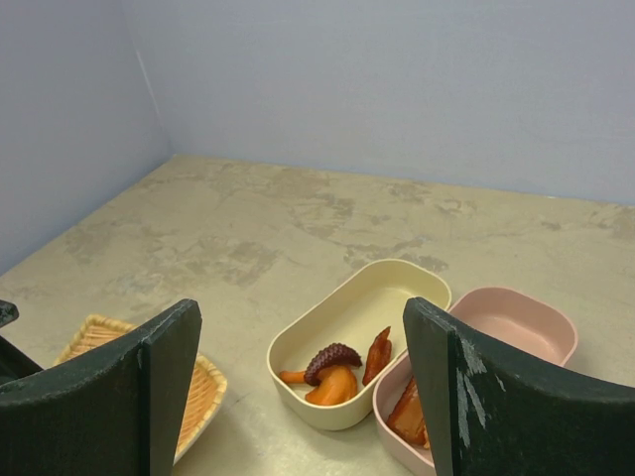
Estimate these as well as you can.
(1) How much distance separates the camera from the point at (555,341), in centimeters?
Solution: around 38.5 cm
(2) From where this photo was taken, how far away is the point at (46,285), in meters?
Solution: around 0.593 m
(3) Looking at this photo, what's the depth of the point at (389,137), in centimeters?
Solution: around 65.9 cm
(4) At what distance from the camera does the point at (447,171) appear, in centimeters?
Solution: around 64.4 cm
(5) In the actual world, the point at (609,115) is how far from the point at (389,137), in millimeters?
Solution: around 277 mm
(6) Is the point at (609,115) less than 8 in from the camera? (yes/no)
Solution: no
